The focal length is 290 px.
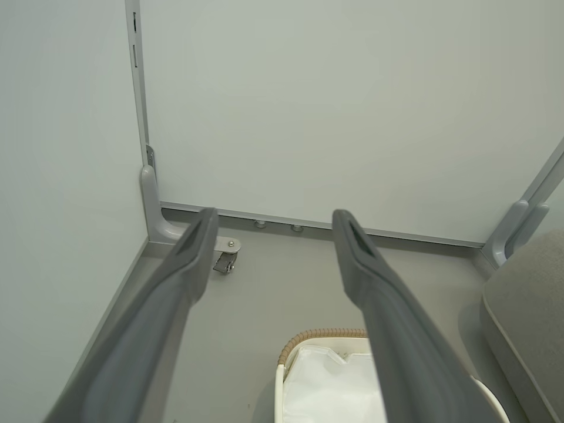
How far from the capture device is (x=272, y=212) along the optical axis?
78.0 centimetres

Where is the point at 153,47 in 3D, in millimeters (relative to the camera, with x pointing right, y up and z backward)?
(-250, 321, -529)

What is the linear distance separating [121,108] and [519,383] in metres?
0.842

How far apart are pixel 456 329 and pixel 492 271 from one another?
0.264 meters

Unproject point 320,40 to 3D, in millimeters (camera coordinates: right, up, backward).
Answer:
(75, 330, -537)

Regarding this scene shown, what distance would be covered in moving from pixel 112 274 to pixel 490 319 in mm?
744

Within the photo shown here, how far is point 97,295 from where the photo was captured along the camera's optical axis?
446 millimetres

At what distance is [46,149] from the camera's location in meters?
0.284

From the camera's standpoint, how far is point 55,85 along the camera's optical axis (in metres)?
0.280

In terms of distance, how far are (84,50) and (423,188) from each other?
752 millimetres

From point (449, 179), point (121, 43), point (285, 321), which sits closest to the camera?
point (121, 43)

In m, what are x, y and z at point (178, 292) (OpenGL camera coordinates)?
(-0.027, -0.021, -0.075)

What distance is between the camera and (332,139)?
2.168 ft

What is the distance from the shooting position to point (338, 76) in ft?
1.897

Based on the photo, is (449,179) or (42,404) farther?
(449,179)

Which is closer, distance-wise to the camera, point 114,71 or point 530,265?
point 114,71

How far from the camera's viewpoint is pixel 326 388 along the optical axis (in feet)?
1.540

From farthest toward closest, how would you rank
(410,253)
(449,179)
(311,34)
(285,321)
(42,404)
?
(410,253) > (449,179) > (285,321) > (311,34) > (42,404)

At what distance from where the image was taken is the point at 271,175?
0.710 m

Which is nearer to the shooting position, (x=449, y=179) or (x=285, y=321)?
(x=285, y=321)

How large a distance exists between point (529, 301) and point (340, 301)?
0.354m

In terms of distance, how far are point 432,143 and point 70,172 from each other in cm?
71.0

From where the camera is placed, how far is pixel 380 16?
0.516m
